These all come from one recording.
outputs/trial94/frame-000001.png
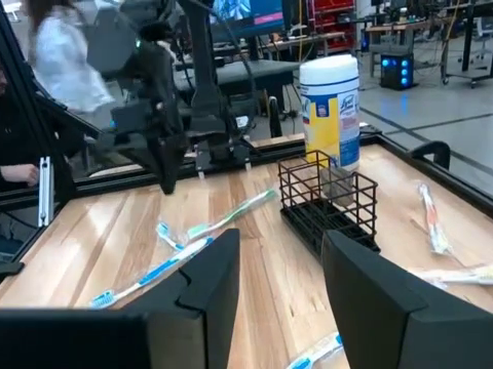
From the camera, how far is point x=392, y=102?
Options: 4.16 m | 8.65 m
4.16 m

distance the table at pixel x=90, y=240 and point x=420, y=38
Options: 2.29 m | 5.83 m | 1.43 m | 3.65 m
5.83 m

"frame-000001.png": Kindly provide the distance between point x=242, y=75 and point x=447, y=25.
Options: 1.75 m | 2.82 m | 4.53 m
4.53 m

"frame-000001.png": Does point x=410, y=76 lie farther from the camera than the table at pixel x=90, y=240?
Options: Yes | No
Yes

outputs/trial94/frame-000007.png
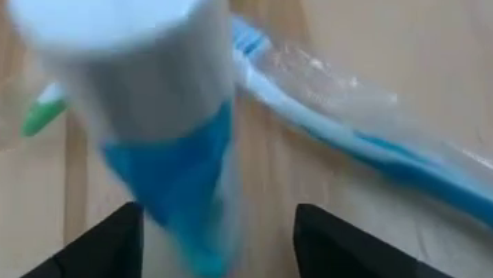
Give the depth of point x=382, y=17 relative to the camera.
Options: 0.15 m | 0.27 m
0.15 m

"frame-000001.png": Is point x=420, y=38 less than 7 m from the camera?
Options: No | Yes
Yes

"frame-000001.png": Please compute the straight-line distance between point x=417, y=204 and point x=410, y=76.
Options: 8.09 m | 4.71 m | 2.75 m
4.71 m

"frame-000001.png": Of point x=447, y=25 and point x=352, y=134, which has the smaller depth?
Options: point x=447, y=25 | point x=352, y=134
point x=352, y=134

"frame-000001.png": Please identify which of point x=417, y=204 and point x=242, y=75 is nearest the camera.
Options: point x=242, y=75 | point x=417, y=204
point x=417, y=204

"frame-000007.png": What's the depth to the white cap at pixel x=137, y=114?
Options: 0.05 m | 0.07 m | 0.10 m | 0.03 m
0.05 m

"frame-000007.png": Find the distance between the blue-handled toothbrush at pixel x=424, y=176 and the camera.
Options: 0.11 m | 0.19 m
0.11 m

